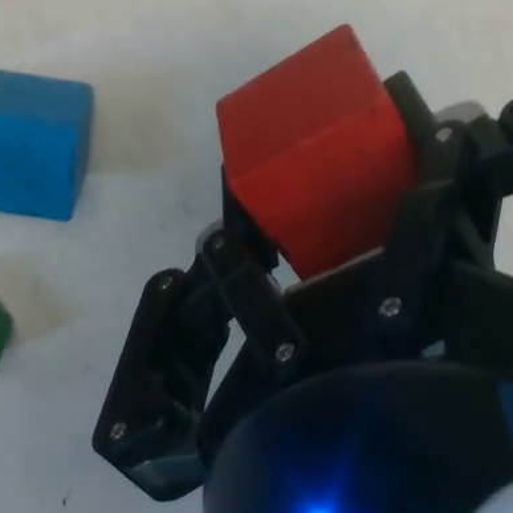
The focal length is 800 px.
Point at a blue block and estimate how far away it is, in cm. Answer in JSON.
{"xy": [23, 122], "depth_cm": 34.2}
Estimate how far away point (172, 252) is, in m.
0.437
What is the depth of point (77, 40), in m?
0.373
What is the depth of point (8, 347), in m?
0.474
